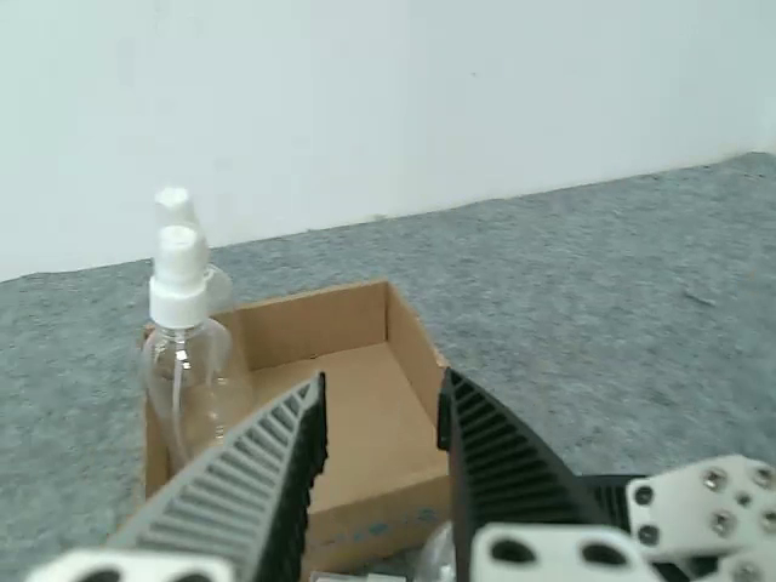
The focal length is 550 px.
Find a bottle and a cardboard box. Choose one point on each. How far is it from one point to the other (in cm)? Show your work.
Bottle: pixel (200, 394), depth ≈ 27.9 cm
Cardboard box: pixel (381, 494), depth ≈ 25.4 cm
Gap in the image plane ≈ 10.1 cm
Depth gap = 27.9 − 25.4 = 2.5 cm
Distance = √(gap in the image plane² + depth gap²) = √(10.1² + 2.5²) = 10.4 cm
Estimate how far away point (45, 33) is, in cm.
38.5
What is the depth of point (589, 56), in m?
0.554
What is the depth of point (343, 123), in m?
0.494
